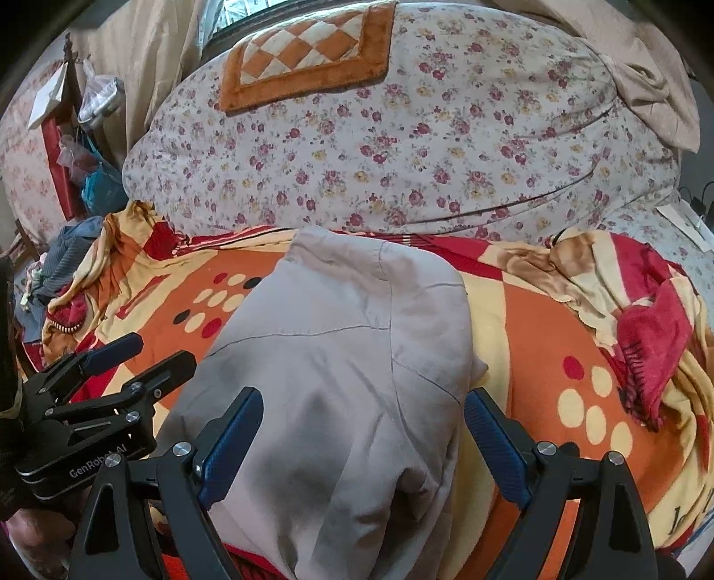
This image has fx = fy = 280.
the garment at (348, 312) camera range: 20.2 centimeters
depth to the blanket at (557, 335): 24.3 centimeters
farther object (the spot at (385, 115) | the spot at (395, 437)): the spot at (385, 115)
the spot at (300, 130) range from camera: 44.5 centimeters
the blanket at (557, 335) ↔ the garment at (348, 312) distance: 22.9 centimeters
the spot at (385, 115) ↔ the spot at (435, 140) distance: 10.3 centimeters
